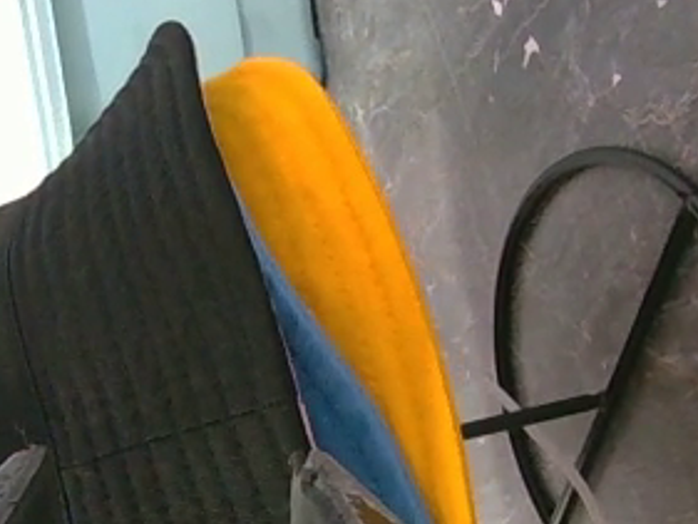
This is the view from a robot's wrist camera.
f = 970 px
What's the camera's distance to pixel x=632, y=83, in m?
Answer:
Around 0.281 m.
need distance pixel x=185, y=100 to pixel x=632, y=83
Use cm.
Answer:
Around 13.6 cm.
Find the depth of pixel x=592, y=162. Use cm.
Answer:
Around 29.8 cm.
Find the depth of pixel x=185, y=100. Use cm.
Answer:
Around 19.8 cm.
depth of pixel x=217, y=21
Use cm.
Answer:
Around 49.1 cm.
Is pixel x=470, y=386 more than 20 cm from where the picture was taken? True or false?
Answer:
True.
